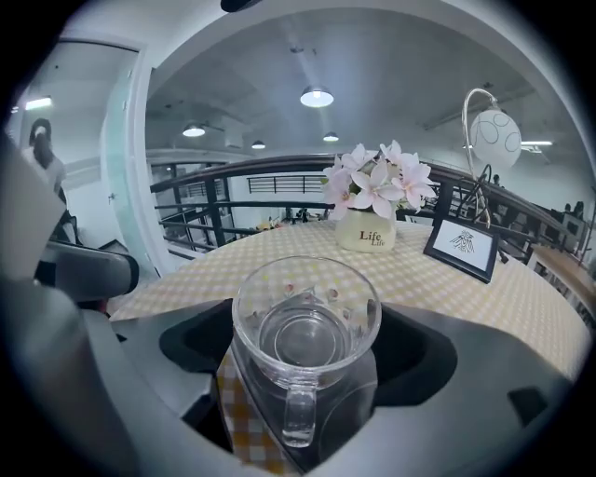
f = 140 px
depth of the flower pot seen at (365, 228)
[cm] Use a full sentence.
The flower pot seen at (365, 228) sits 23.1 cm from the camera.
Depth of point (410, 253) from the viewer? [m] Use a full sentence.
Looking through the camera, point (410, 253) is about 0.235 m away.
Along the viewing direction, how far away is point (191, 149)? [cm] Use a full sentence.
In camera coordinates, point (191, 149) has a depth of 325.3 cm.
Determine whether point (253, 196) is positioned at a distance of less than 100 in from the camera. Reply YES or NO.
NO.
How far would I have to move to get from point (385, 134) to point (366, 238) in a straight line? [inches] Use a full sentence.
Point (366, 238) lies at a distance from point (385, 134) of about 201.7 in.
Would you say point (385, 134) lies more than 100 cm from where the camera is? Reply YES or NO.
YES.
